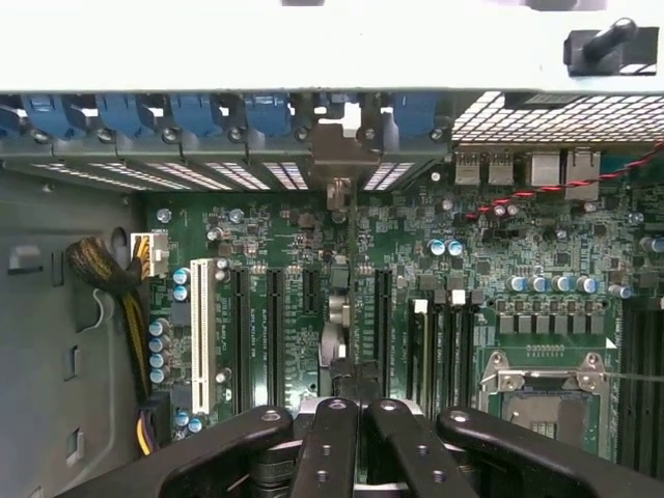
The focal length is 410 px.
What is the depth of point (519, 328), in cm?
22.9
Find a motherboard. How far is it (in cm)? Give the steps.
Pixel: (488, 310)
Endpoints: (150, 293), (623, 316)
Size in pixels = √((623 − 150)² + (316 − 293)²) = 474 px
True size ≈ 27.7 cm
Depth = focal length × true size ÷ size in pixels = 410 × 27.7 ÷ 474 = 24.0 cm
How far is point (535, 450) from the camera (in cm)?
8.7
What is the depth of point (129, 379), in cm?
23.1
